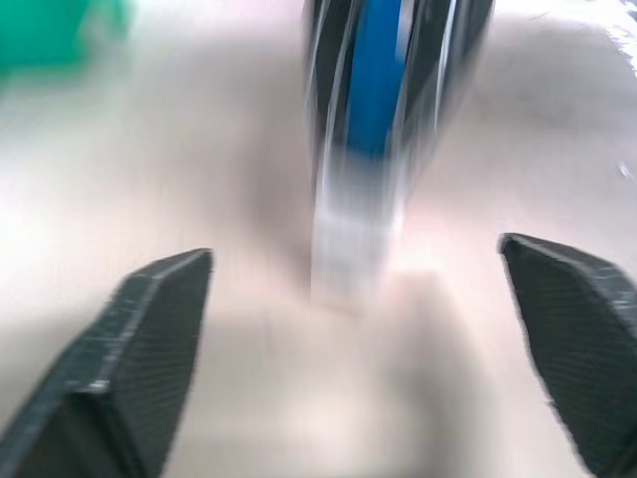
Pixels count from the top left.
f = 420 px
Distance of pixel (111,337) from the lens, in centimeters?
It's about 6.2 cm away.
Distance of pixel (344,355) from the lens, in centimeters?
It's about 10.5 cm away.
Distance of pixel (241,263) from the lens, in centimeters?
It's about 11.4 cm away.
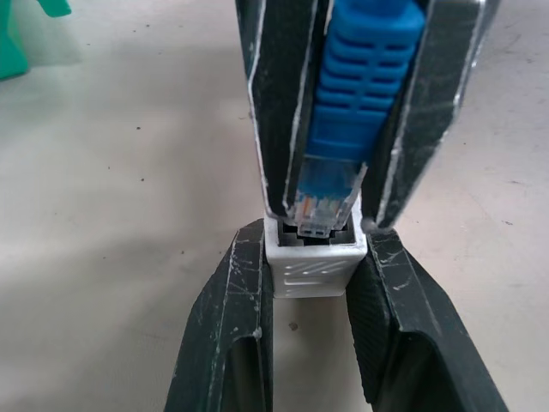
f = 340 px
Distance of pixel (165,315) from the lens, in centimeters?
It's about 9.4 cm away.
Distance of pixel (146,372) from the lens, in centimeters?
It's about 8.7 cm away.
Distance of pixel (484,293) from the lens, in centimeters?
It's about 9.6 cm away.
